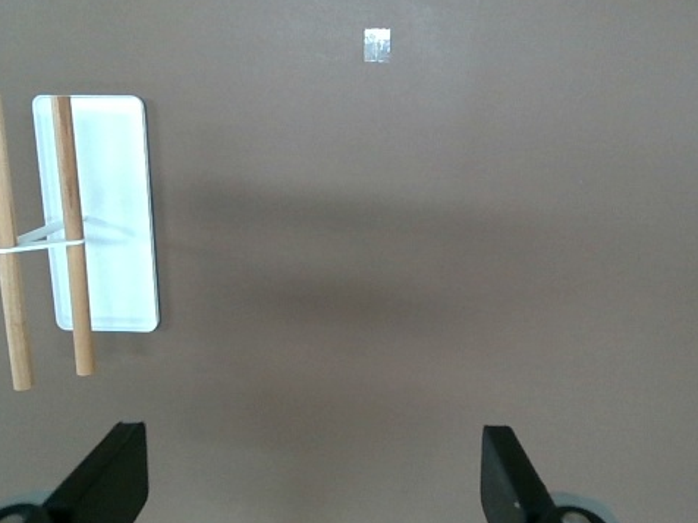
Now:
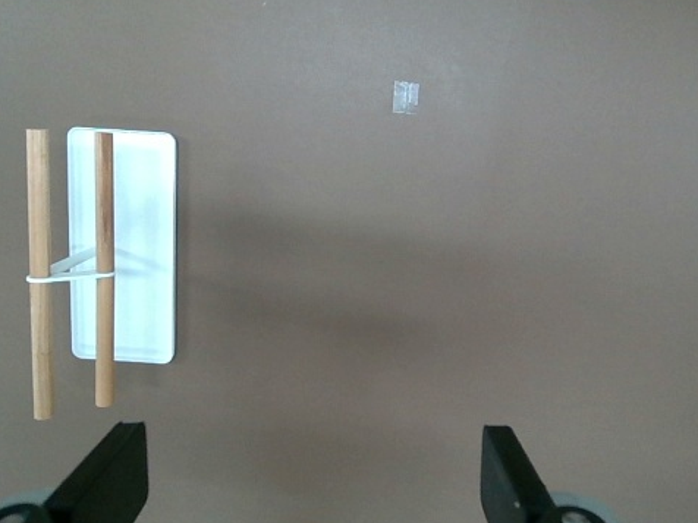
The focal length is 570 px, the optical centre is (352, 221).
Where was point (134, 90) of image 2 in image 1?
[96, 53]
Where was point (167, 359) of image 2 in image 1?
[152, 327]
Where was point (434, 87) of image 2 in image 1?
[406, 32]
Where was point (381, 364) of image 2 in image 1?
[368, 322]
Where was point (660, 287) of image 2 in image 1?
[651, 230]
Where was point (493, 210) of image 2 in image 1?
[474, 158]
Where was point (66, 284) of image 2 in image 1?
[42, 256]
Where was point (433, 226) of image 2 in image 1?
[413, 178]
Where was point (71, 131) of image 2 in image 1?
[36, 99]
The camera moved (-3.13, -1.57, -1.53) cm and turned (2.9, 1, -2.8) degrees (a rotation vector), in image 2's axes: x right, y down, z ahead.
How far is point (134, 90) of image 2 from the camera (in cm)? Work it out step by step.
In image 1: (96, 53)
Lens distortion: small
Without the rotation = (96, 53) rotated by (-2.9, -1, 2.8) degrees = (95, 70)
Shift in x = 95 − 134 = -39 px
Pixels from centre = 95 − 352 = -257 px
Depth = (focal length × move right − pixels from centre × move ahead) ÷ shift = (570 × (-3.13) − (-257) × (-1.53)) ÷ (-39) = (-1784.1 − 393.21) ÷ (-39) = -2177.31 ÷ (-39) = 55.8 cm
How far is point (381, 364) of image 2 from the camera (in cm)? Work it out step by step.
In image 1: (368, 322)
Lens distortion: small
Without the rotation = (368, 322) rotated by (-2.9, -1, 2.8) degrees = (352, 352)
Shift in x = 352 − 381 = -29 px
Pixels from centre = 352 − 352 = 0 px
Depth = (focal length × move right − pixels from centre × move ahead) ÷ shift = (570 × (-3.13) − 0 × (-1.53)) ÷ (-29) = (-1784.1 − 0) ÷ (-29) = -1784.1 ÷ (-29) = 61.5 cm
